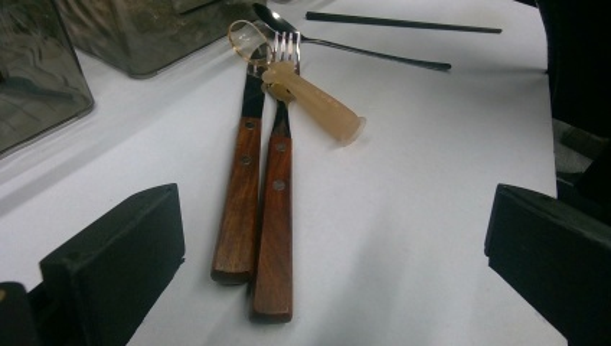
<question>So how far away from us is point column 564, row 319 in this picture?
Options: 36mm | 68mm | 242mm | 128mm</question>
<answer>68mm</answer>
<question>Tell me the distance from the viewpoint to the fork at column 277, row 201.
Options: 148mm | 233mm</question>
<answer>148mm</answer>
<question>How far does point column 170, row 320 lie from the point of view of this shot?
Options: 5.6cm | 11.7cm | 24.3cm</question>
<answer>11.7cm</answer>
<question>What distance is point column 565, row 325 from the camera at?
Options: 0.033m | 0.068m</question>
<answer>0.068m</answer>
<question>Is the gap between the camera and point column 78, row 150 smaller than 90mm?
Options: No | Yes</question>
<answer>No</answer>
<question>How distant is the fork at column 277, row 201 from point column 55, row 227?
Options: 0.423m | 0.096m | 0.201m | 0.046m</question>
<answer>0.096m</answer>
